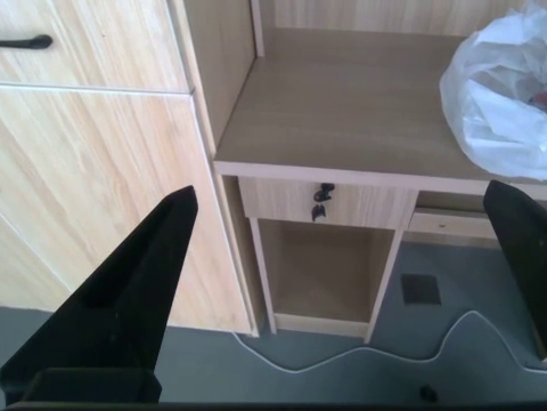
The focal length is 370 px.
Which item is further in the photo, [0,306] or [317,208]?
[0,306]

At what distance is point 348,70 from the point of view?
655mm

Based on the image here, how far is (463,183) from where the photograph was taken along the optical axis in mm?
481

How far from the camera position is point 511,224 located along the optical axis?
0.107 m

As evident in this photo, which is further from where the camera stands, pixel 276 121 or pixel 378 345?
pixel 378 345

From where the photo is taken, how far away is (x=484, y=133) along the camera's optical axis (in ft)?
1.486

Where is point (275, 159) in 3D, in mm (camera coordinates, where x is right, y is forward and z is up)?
(4, 518, 63)

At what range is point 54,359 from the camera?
74 mm

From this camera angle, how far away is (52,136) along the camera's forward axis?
525 mm

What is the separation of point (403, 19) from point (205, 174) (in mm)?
498

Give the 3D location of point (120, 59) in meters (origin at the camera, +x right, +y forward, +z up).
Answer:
(-0.167, 0.430, 0.160)

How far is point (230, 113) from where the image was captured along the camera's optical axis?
584 mm

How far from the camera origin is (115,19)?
1.310ft

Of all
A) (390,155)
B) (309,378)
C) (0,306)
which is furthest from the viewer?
(0,306)

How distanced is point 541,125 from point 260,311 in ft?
2.252

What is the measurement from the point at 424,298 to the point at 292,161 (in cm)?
69.6

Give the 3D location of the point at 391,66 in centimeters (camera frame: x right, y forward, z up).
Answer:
(21.1, 65.5, 24.6)

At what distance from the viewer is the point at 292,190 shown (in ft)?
1.807

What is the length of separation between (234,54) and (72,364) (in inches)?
22.11

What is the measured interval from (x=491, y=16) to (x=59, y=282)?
1024mm

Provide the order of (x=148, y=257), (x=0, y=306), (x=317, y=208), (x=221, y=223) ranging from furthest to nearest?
(x=0, y=306), (x=221, y=223), (x=317, y=208), (x=148, y=257)

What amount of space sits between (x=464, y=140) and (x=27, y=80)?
1.782 feet

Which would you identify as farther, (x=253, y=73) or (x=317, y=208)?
(x=253, y=73)
